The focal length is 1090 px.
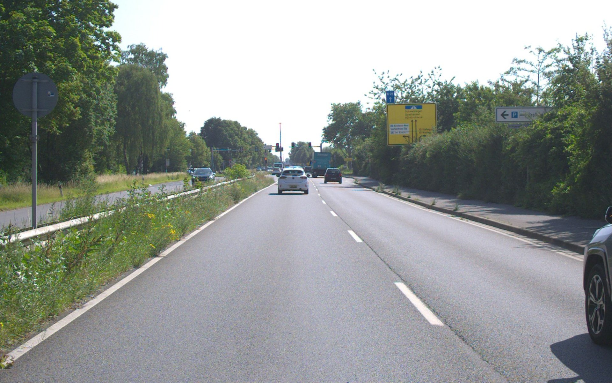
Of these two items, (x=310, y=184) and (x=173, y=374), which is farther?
(x=310, y=184)

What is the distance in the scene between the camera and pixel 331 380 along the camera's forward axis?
26.7 feet

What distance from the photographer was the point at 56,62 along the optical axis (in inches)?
2161

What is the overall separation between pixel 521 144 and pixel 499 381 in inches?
1337

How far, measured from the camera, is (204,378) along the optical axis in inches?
320

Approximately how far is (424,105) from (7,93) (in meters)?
31.3

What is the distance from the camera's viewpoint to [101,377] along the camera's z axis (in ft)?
26.5

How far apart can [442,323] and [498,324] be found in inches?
22.2

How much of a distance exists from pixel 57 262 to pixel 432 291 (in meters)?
4.89

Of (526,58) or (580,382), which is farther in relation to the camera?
(526,58)

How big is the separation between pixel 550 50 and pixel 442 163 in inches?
720

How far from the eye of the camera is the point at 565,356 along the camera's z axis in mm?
9237

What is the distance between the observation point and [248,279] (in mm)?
15242

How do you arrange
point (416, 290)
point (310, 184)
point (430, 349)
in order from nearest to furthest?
point (430, 349)
point (416, 290)
point (310, 184)

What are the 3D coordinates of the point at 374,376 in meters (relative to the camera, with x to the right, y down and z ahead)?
(0.53, 1.42, 8.27)

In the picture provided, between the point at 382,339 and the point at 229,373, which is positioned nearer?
the point at 229,373

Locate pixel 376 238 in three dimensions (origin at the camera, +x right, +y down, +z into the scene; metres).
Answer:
(1.62, 1.11, 24.30)

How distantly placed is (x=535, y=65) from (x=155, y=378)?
36.4m

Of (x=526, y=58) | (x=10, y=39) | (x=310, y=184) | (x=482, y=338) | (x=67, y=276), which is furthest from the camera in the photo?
(x=310, y=184)

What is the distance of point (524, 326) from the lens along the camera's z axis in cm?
1123

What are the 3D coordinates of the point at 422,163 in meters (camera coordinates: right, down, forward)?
(8.03, -1.59, 73.68)

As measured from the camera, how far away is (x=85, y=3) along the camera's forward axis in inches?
2444

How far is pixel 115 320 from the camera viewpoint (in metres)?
11.1
